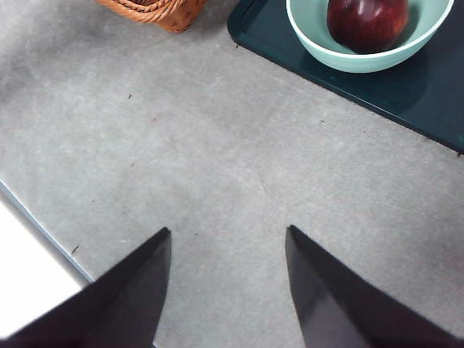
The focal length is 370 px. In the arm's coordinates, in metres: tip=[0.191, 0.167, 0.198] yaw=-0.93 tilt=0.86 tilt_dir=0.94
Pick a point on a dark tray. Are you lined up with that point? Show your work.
Dark tray: at (430, 93)
Going straight down, the gripper lands at: (303, 287)
Error right in the image ≈ 0.112 m
Error up in the image ≈ 0.142 m
Image right, in the arm's axes = (cos(yaw), sin(yaw)) = (cos(-0.93), sin(-0.93)) = (0.598, -0.802)
Image up, in the arm's axes = (-sin(yaw), cos(yaw)) = (0.802, 0.598)
Move = error right × image right + error up × image up = 0.112 × (0.598, -0.802) + 0.142 × (0.802, 0.598) = (0.181, -0.005) m
Target = tip + move = (0.191, 0.167) + (0.181, -0.005) = (0.372, 0.162) m
Length of the move = √(0.181² + (-0.005)²) = 0.181 m
Lined up (within 0.02 m)? 0.181 ≥ 0.02, so no
